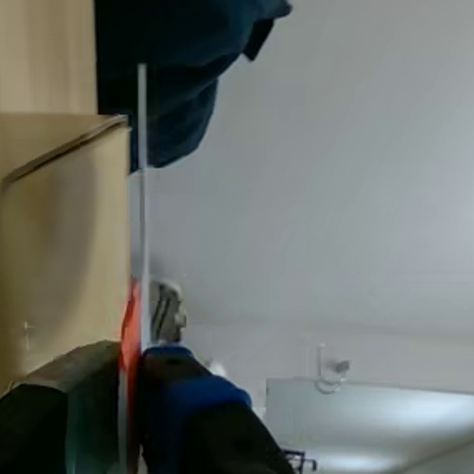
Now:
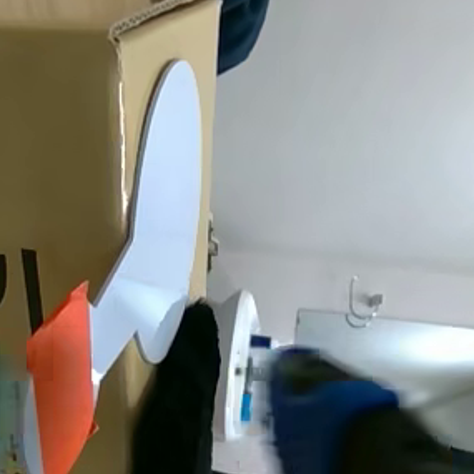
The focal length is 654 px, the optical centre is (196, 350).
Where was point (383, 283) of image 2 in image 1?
[350, 350]
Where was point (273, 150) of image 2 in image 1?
[236, 225]
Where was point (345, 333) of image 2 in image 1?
[314, 399]
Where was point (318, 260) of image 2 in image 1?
[286, 329]
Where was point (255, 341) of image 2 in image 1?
hidden
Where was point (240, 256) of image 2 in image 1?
[207, 328]
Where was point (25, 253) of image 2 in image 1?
out of view
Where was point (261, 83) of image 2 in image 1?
[222, 164]
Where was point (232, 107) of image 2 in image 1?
[194, 186]
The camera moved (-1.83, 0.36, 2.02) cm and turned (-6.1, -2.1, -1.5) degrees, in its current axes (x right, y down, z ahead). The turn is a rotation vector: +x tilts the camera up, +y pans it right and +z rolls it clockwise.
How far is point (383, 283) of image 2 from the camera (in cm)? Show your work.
Match in image 1: (350, 350)
Lens distortion: small
With the camera's turn undone = (350, 350) rotated by (6.1, 2.1, 1.5) degrees = (377, 284)
Shift in x = 377 - 383 = -6 px, too small to triangulate
Estimated depth ≈ 251.2 cm
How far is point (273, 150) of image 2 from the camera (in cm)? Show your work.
Match in image 1: (236, 225)
Lens distortion: small
With the camera's turn undone = (236, 225) rotated by (6.1, 2.1, 1.5) degrees = (266, 152)
Shift in x = 266 - 273 = -7 px, too small to triangulate
Estimated depth ≈ 184.4 cm
